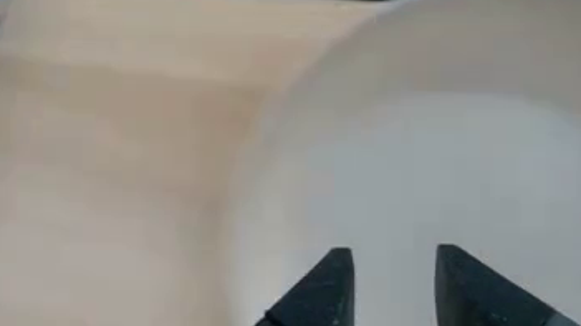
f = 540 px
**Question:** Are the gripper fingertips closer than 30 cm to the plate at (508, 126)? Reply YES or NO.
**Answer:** YES.

